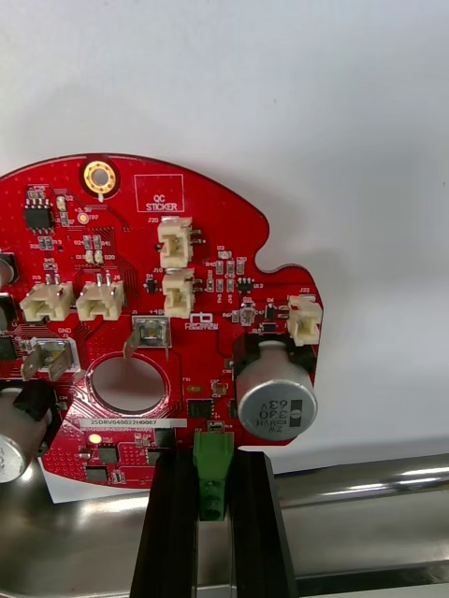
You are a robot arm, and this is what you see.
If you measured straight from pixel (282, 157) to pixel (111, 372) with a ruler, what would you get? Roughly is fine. 70 mm
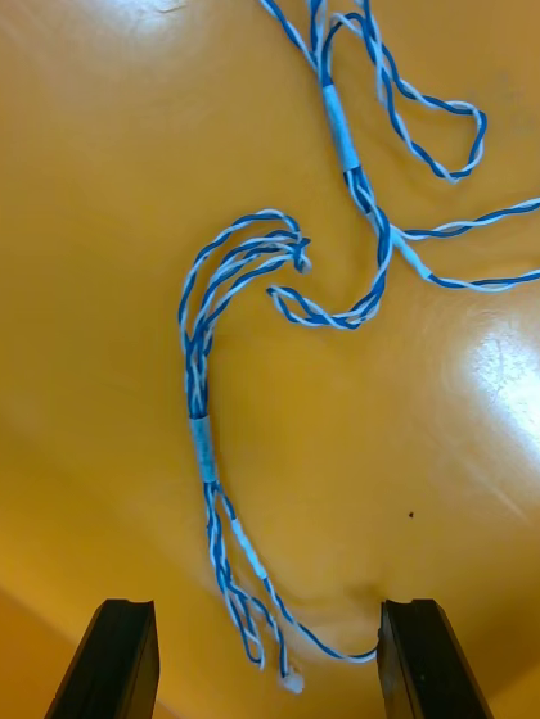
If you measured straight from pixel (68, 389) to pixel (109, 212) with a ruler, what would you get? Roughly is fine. 51 mm
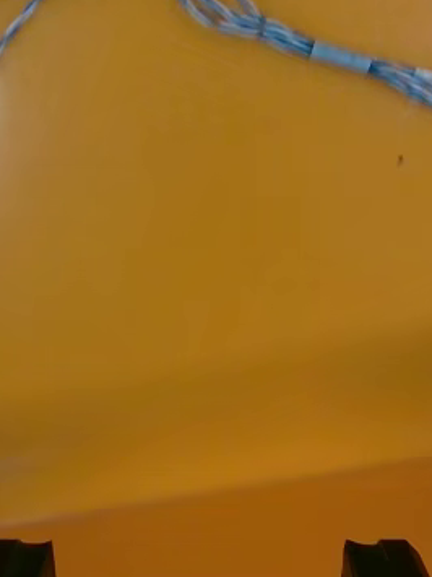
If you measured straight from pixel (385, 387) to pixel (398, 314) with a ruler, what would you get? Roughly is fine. 28 mm
